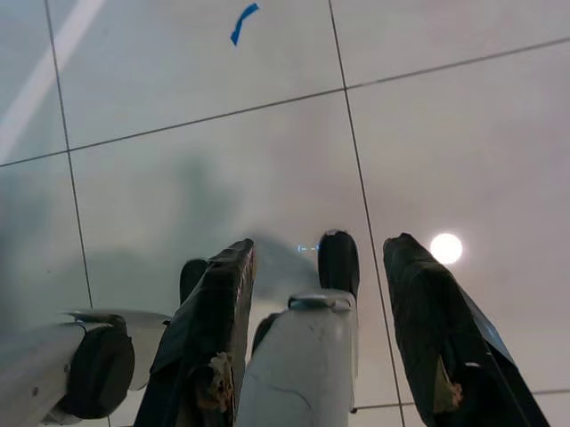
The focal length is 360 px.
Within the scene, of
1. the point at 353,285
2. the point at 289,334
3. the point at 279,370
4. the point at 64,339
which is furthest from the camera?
the point at 353,285

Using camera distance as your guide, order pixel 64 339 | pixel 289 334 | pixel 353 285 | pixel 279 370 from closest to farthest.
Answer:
1. pixel 279 370
2. pixel 289 334
3. pixel 64 339
4. pixel 353 285

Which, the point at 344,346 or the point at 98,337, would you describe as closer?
the point at 344,346

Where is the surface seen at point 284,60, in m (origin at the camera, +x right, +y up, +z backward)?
(-0.004, 0.288, -0.683)

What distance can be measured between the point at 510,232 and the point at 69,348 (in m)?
0.667

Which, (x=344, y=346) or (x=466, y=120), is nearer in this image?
(x=344, y=346)

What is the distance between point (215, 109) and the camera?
2.309 ft

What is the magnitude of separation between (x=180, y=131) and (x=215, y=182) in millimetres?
131

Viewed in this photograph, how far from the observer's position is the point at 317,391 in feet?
0.596

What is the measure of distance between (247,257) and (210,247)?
2.019 ft

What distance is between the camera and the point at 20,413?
0.871 feet

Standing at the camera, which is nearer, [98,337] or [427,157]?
[98,337]

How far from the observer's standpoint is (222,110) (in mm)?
701

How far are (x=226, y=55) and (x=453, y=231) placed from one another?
0.546 meters

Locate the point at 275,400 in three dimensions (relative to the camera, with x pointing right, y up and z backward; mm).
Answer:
(-5, -94, -173)

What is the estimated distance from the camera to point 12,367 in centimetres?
27.5

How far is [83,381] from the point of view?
12.41 inches

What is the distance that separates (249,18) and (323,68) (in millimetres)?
183

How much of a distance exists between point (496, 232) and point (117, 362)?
0.614m

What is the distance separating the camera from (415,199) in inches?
25.33

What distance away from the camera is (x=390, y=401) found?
639 mm

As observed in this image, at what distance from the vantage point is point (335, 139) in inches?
26.20

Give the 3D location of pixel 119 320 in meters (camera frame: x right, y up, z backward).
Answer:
(-0.185, -0.124, -0.391)
